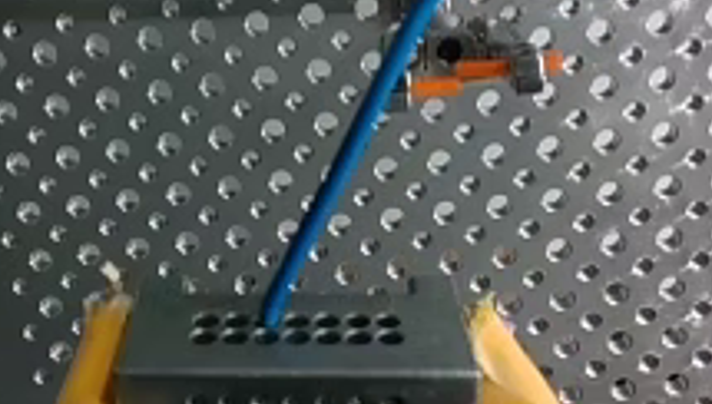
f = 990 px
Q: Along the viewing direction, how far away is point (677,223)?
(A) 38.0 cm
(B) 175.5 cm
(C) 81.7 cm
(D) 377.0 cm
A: A
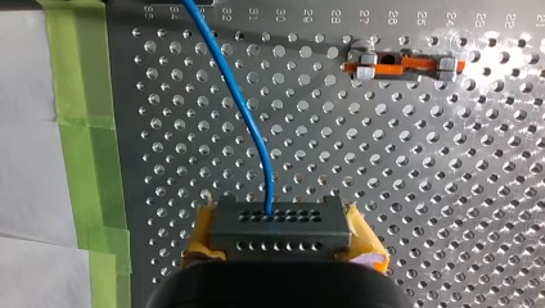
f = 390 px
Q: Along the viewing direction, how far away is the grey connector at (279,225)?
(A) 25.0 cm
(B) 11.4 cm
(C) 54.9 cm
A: B
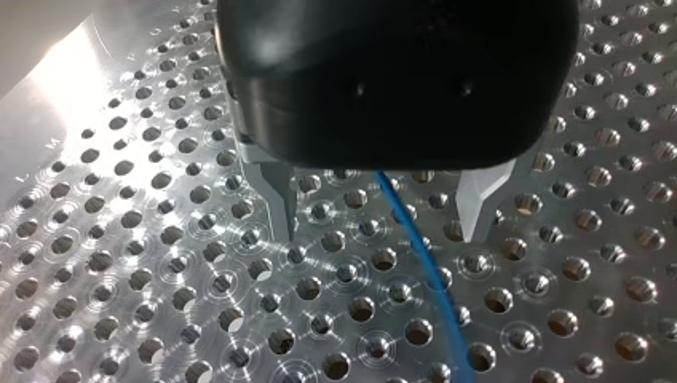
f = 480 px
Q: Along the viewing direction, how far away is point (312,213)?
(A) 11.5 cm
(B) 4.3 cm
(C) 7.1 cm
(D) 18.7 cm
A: D
